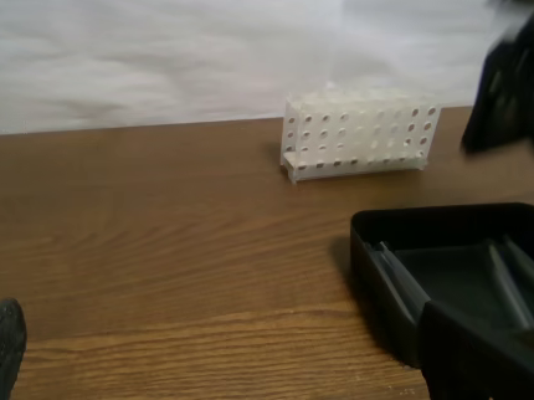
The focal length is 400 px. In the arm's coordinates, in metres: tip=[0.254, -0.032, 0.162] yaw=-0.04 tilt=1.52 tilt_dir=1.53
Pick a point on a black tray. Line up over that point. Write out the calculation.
Black tray: at (437, 237)
Spot straight below the gripper: below the image
Gap right in the image ≈ 0.189 m
Gap up in the image ≈ 0.244 m
Image right, in the arm's axes = (cos(yaw), sin(yaw)) = (cos(-0.04), sin(-0.04)) = (0.999, -0.040)
Image up, in the arm's axes = (-sin(yaw), cos(yaw)) = (0.040, 0.999)
Move = gap right × image right + gap up × image up = 0.189 × (0.999, -0.040) + 0.244 × (0.040, 0.999) = (0.199, 0.236) m
Target = tip + move = (0.254, -0.032) + (0.199, 0.236) = (0.453, 0.204) m
Distance to move = √(0.199² + 0.236²) = 0.309 m
Lined up before the move (within 0.02 m)? 0.309 ≥ 0.02, so no
